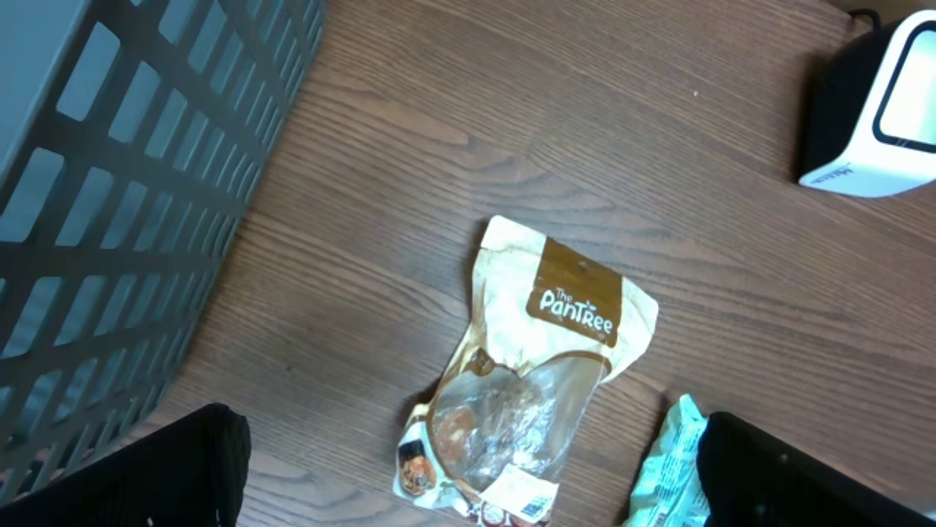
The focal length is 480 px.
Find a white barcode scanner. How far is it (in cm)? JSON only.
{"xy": [869, 145], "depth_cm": 35.3}
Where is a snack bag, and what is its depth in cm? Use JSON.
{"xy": [563, 316], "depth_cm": 33.1}
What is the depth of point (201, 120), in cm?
21.2
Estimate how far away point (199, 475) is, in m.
0.083
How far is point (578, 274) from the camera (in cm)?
34.5
